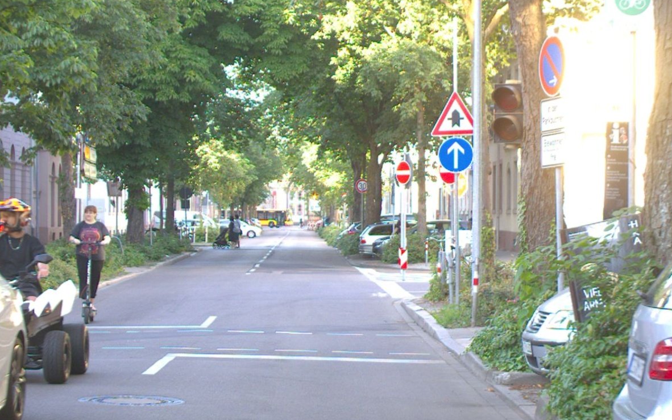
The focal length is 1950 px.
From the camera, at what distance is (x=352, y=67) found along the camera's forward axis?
222ft

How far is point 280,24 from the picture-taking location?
6970 centimetres

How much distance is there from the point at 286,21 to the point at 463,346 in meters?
40.9

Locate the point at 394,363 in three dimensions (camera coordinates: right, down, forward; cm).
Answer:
(65, 168, 2140)

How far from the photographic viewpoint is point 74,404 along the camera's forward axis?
50.0 ft

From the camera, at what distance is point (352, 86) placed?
69237 mm

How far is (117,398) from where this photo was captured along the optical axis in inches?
631

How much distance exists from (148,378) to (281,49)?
5408 cm

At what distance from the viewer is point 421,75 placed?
210 ft

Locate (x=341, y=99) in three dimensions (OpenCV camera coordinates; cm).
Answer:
(23, -420, 7494)

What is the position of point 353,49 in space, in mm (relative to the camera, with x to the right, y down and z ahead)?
(600, -5496, 67266)

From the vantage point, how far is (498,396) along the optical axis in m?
17.4

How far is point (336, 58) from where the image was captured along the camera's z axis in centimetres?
6756

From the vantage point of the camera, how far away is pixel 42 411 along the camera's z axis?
46.1ft
